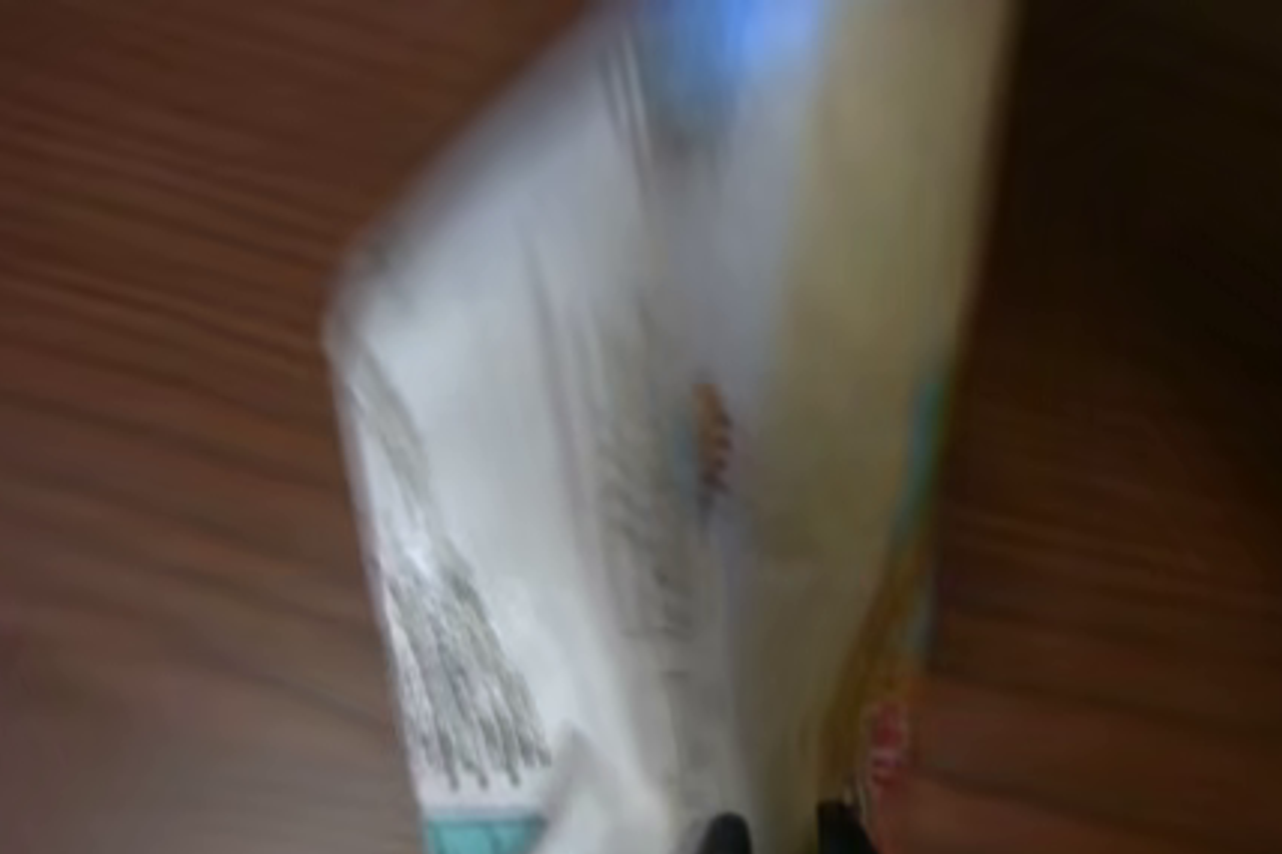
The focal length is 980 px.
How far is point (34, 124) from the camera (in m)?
0.203
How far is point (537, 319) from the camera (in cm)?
19.6
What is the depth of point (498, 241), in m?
0.193
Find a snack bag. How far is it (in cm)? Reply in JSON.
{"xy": [648, 319], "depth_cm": 20.3}
